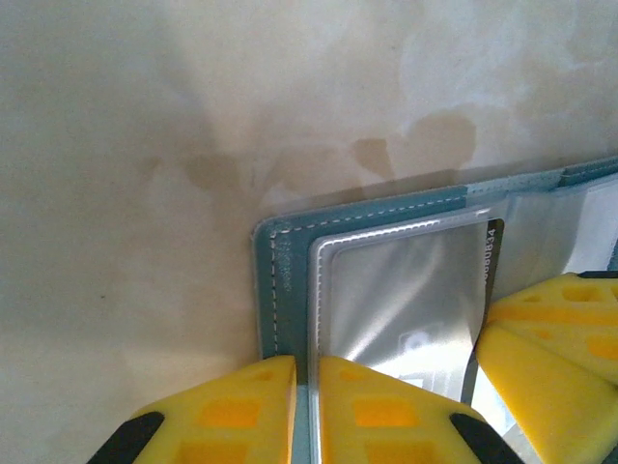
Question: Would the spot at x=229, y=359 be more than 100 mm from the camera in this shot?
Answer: no

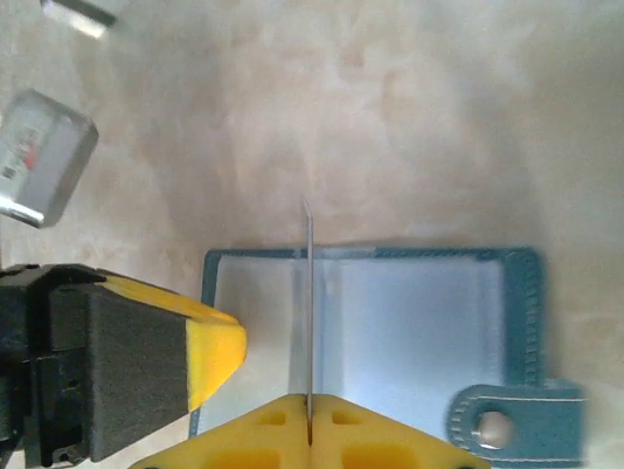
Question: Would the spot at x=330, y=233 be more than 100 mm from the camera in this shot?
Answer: yes

